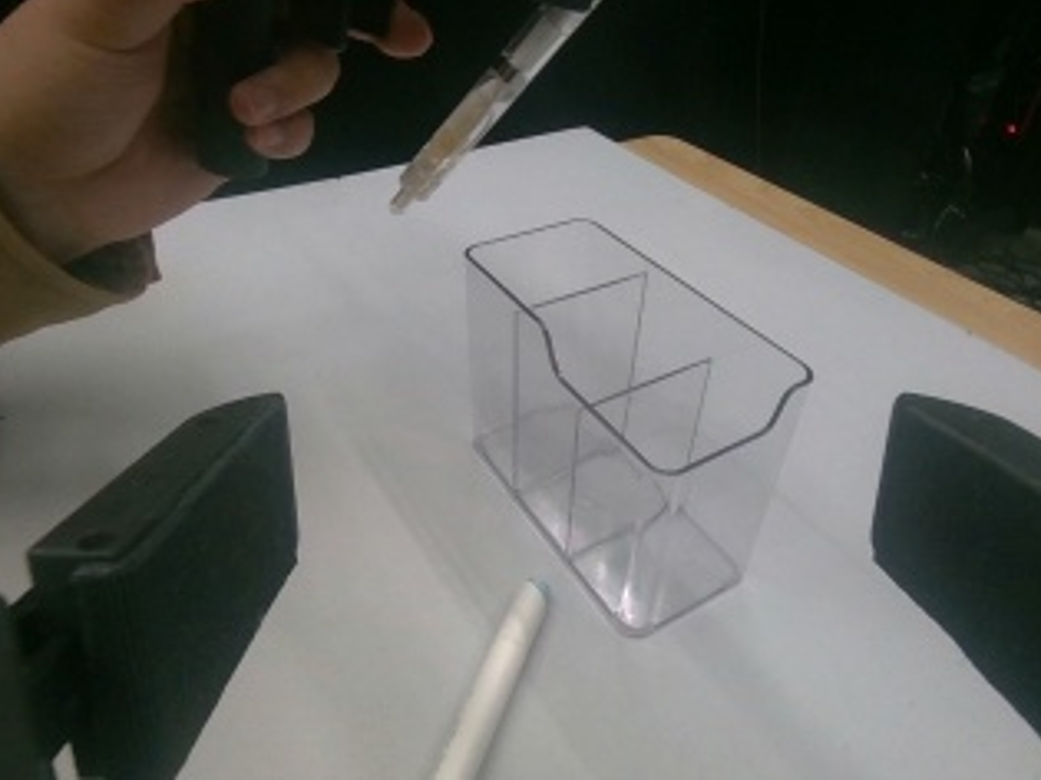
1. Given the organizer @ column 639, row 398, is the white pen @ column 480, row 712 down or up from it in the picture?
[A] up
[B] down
B
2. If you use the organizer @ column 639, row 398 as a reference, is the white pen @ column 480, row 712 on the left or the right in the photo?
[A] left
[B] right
A
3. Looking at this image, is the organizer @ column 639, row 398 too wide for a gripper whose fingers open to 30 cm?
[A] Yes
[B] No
B
